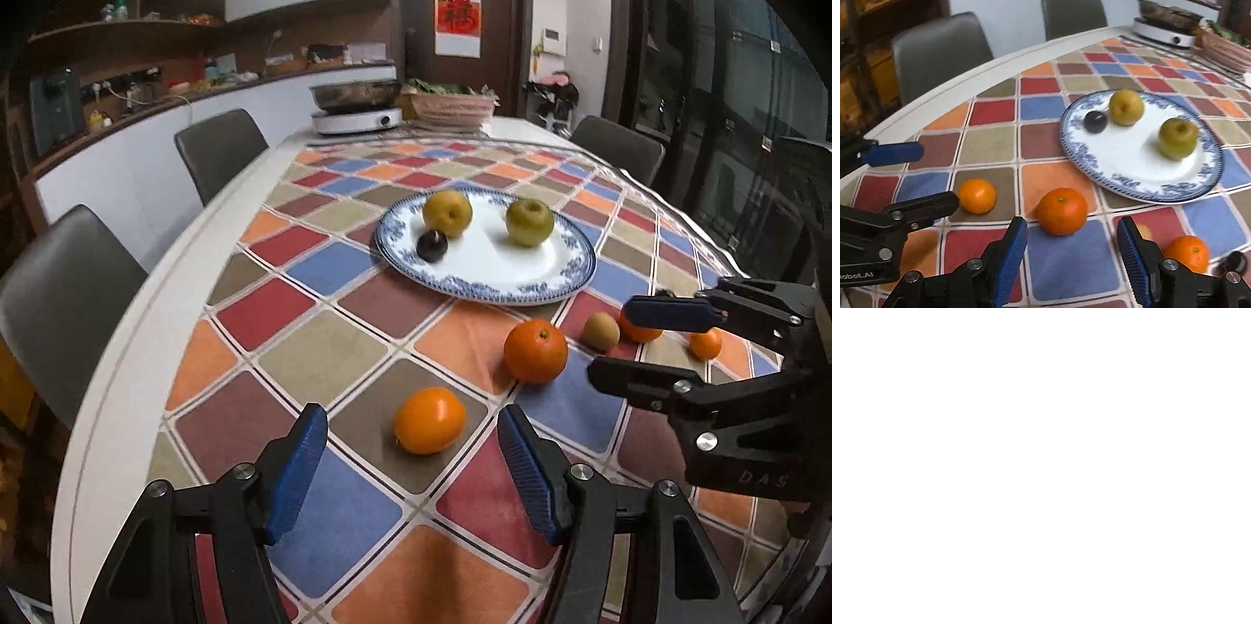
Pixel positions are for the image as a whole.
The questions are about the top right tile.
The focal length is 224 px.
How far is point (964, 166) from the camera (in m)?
0.235
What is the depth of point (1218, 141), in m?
0.263
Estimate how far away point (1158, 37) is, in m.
0.643
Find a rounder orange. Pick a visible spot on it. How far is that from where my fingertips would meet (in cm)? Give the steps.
Where the fingertips would meet: pixel (1073, 223), depth ≈ 12.9 cm
Rounder orange: pixel (1062, 210), depth ≈ 16.7 cm
Ahead = object depth - fingertip depth = 16.7 - 12.9 = 3.8 cm
Right of the fingertips ≈ -0.8 cm
Down from the fingertips ≈ 0.1 cm
Distance = √(ahead² + right² + down²) = √(3.8² + (-0.8)² + 0.1²) = 3.9 cm
